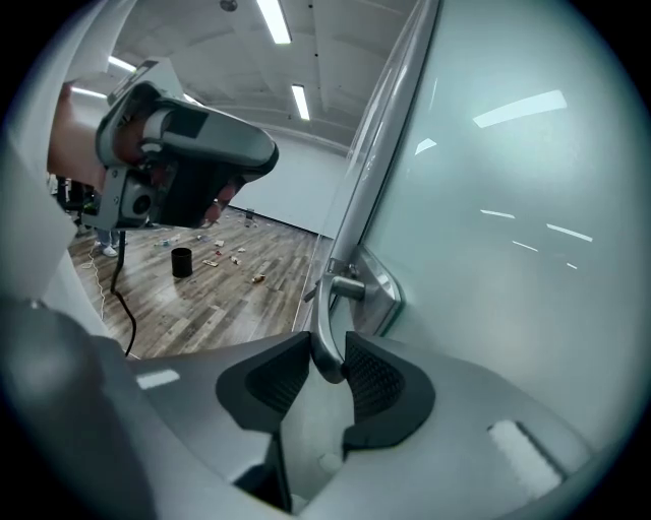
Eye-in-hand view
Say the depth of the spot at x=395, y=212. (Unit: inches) 8.1 in, roughly.
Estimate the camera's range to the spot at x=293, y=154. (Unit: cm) Somewhere near 349.3 cm.
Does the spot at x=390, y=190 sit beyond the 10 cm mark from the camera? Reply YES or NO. YES
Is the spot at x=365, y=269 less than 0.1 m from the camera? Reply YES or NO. NO
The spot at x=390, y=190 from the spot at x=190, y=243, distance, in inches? That's roughly 102.7 in.
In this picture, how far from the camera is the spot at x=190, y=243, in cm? The spot at x=190, y=243 sits about 179.5 cm away.
